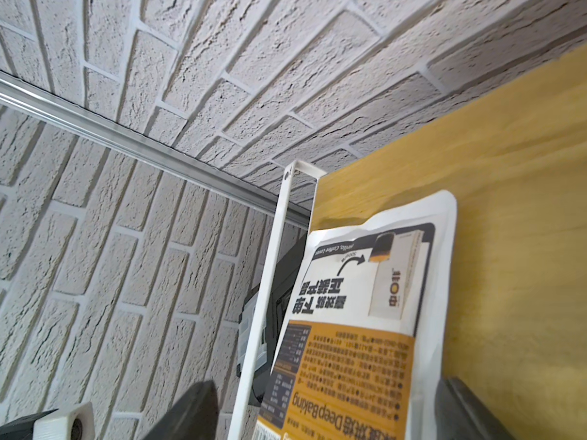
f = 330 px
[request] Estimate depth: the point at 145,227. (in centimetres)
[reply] Approx. 63.9 cm
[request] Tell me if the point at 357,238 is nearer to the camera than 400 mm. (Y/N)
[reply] Y
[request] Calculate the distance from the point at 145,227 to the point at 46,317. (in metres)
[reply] Approx. 0.190 m
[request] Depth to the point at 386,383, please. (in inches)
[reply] Approx. 4.1 in
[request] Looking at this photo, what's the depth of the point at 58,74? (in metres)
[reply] Approx. 0.502 m
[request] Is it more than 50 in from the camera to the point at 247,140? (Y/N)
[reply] N
